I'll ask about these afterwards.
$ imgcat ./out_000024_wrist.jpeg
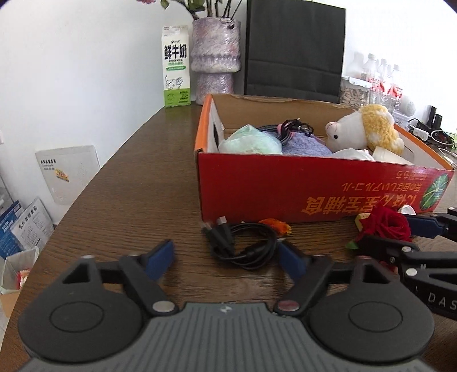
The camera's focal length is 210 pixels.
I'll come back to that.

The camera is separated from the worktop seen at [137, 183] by 0.241 m.
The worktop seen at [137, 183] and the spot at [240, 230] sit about 0.140 m from each other.
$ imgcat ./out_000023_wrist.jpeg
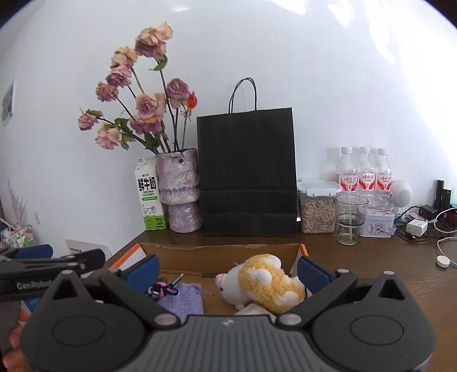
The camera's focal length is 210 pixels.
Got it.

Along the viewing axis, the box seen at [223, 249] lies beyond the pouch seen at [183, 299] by 0.085 m.
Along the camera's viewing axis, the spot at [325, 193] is 0.489 m out.
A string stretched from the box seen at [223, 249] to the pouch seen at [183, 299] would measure 0.122 m.
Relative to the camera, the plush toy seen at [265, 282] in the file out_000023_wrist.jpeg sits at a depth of 0.256 m.
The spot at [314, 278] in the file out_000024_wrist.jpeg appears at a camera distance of 0.074 m.
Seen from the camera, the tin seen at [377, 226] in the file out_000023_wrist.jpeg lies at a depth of 0.457 m.
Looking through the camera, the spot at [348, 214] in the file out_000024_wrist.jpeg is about 0.184 m away.
